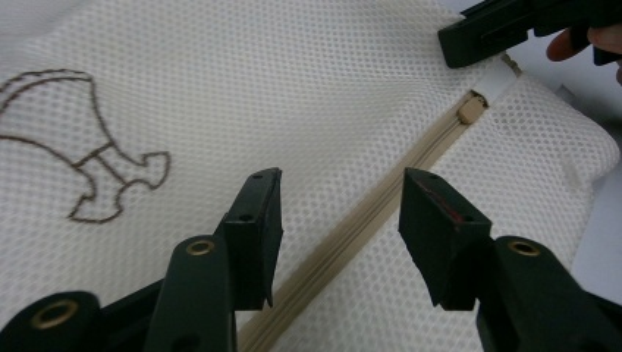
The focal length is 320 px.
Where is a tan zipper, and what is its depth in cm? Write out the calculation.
Position in the image: (367, 226)
Opposite edges: (349, 213), (373, 235)
Size in pixels = sqrt((373 - 349)^2 + (235 - 213)^2) = 33 px
Real size: about 1.5 cm
Distance = focal length * real size / size in pixels = 320 * 1.5 / 33 = 14.5 cm
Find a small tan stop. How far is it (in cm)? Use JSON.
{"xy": [471, 110], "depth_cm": 19.3}
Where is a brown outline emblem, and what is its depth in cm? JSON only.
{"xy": [88, 157], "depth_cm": 14.8}
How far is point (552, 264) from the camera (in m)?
0.063
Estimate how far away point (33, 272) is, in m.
0.115
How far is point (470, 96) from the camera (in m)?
0.200
